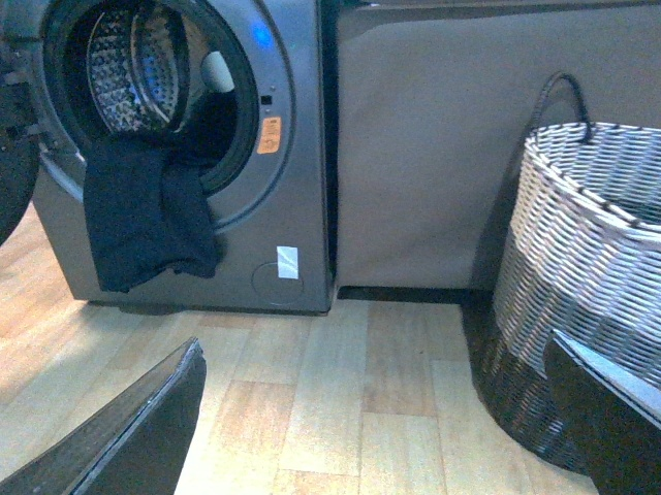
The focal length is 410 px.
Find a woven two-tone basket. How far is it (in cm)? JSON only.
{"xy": [584, 268], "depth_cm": 48.5}
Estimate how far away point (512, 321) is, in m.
0.621
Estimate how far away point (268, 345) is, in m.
0.859
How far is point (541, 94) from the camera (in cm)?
60.3
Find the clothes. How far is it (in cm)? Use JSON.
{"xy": [145, 217], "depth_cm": 75.7}
